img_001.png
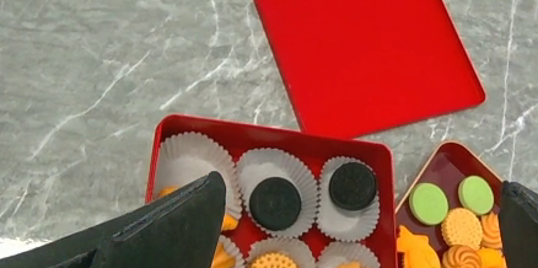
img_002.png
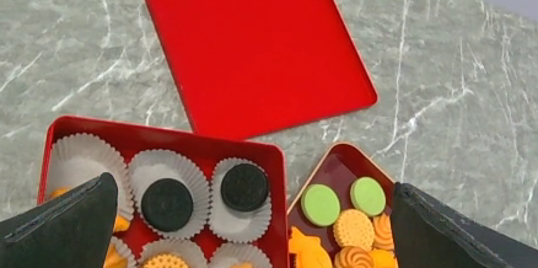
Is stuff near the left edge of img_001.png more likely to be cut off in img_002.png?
yes
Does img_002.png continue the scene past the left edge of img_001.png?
no
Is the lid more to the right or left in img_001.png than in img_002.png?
right
